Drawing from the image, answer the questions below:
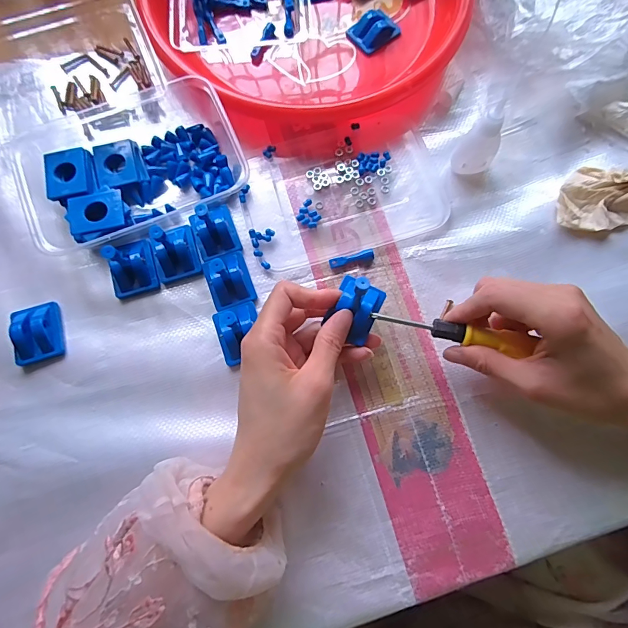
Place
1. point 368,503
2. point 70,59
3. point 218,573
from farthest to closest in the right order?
1. point 70,59
2. point 368,503
3. point 218,573

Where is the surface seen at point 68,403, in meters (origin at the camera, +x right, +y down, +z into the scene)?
(-0.183, 0.066, 0.312)

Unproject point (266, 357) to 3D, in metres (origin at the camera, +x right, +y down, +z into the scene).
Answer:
(-0.028, 0.027, 0.250)

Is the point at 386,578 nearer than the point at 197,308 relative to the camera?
Yes

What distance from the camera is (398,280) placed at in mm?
328

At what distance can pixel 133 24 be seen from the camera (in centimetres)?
36.3

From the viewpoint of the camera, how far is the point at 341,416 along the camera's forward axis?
30.3 centimetres

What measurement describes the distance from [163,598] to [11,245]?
0.299 meters

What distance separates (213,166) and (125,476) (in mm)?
255

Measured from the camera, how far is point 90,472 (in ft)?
0.981

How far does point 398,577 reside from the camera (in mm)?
276

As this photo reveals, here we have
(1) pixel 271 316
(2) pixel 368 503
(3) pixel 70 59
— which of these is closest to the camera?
(1) pixel 271 316

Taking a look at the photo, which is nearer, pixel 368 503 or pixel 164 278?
pixel 368 503

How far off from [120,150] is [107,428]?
0.748 ft

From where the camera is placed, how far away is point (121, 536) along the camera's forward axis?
21.7 centimetres

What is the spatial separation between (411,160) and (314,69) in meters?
0.133

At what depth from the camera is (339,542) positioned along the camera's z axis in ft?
0.929

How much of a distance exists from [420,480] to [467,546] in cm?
5.3

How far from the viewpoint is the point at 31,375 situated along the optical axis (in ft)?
1.045

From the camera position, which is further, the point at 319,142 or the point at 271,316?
the point at 319,142

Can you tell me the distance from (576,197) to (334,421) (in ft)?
0.902

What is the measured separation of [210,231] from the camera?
32.4 cm

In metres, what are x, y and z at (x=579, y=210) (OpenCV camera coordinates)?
(0.227, -0.088, 0.328)
